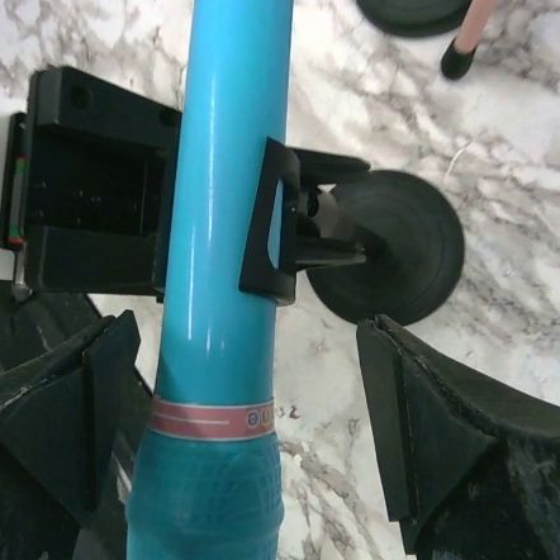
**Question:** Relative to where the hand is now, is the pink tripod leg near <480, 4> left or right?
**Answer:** right

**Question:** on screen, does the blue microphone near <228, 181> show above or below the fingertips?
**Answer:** Above.

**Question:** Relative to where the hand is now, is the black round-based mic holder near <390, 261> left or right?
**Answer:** right

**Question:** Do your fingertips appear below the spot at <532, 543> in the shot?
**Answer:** No.

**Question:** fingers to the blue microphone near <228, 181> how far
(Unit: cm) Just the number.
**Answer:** 4.3

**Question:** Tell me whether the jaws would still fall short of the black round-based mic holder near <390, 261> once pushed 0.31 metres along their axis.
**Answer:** No.

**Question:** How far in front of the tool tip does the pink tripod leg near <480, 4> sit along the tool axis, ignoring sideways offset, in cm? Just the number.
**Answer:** 21.8

